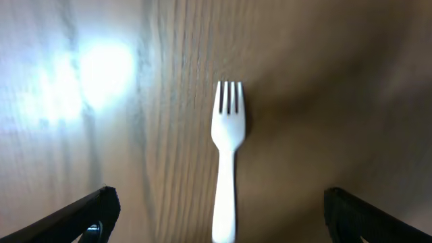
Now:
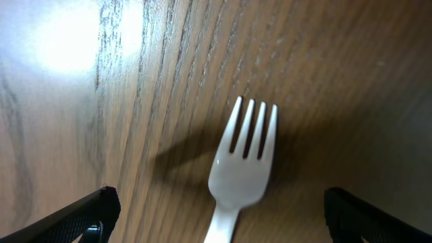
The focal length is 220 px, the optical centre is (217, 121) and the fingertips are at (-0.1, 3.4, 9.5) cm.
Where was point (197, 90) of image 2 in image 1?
[195, 82]
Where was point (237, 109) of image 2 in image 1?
[219, 88]
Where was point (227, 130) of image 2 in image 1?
[215, 101]
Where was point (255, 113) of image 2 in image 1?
[229, 88]
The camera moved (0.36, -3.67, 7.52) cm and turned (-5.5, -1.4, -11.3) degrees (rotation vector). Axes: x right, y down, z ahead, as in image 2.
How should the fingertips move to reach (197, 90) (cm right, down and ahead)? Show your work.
In image 1: (195, 82)
Lens distortion: small
Corrected for the turn = (195, 82) rotated by (5.5, 1.4, 11.3) degrees = (210, 57)
Disparity in y = 57 − 90 = -33 px
Pixels from centre = 57 − 121 = -64 px
Depth = (focal length × move down − pixels from centre × move ahead) / disparity = (220 × (-3.67) − (-64) × 7.52) / (-33) = (-807.4 − (-481.28)) / (-33) = -326.12 / (-33) = 9.9 cm
Right of the camera = (x − centre x) × depth / focal length = (197 − 217) × 9.9 / 220 = -0.9 cm
Down from the camera = (y − centre y) × depth / focal length = (90 − 121) × 9.9 / 220 = -1.4 cm
Offset = (right, down, depth) − fingertips = (-0.9, -1.4, 9.9) − (-0.1, 3.4, 9.5) = (-0.8, -4.8, 0.4) cm
Is that point where the fingertips would close? no
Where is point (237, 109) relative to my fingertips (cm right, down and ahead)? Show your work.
In image 1: (219, 88)
Lens distortion: small
Corrected for the turn = (219, 88) rotated by (5.5, 1.4, 11.3) degrees = (233, 68)
Disparity in y = 68 − 109 = -41 px
Pixels from centre = 68 − 121 = -53 px
Depth = (focal length × move down − pixels from centre × move ahead) / disparity = (220 × (-3.67) − (-53) × 7.52) / (-41) = (-807.4 − (-398.56)) / (-41) = -408.84 / (-41) = 10.0 cm
Right of the camera = (x − centre x) × depth / focal length = (237 − 217) × 10.0 / 220 = 0.9 cm
Down from the camera = (y − centre y) × depth / focal length = (109 − 121) × 10.0 / 220 = -0.5 cm
Offset = (right, down, depth) − fingertips = (0.9, -0.5, 10.0) − (-0.1, 3.4, 9.5) = (1.0, -3.9, 0.5) cm
Is that point where the fingertips would close? no
